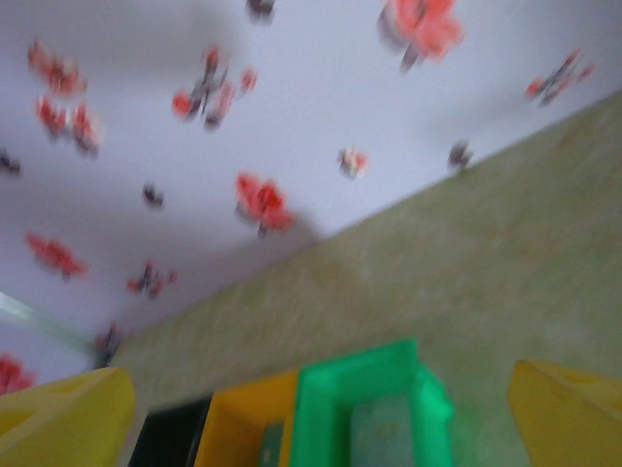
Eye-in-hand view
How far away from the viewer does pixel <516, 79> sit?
451 millimeters

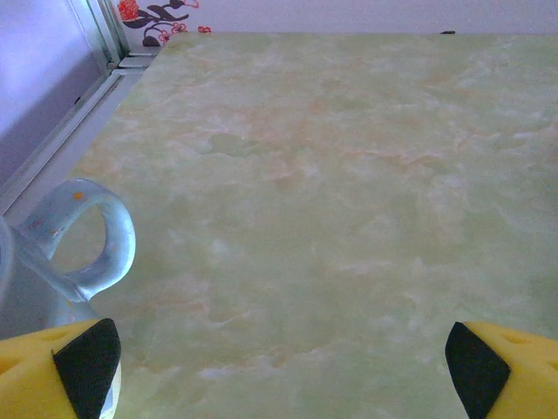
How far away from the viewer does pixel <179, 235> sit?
214 millimeters

